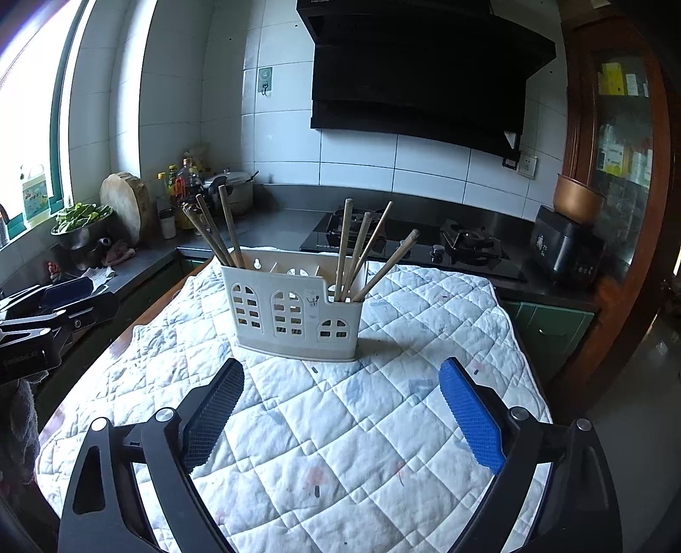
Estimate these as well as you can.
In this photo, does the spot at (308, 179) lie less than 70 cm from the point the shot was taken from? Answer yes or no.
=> no
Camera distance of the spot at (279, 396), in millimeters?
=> Around 321 mm.
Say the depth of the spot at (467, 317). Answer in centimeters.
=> Depth: 48.9 cm.
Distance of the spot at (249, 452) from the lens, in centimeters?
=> The depth is 24.5 cm.
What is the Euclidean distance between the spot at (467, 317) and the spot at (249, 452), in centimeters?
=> Around 45.8 cm.
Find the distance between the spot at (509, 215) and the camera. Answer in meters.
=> Maybe 1.001 m.
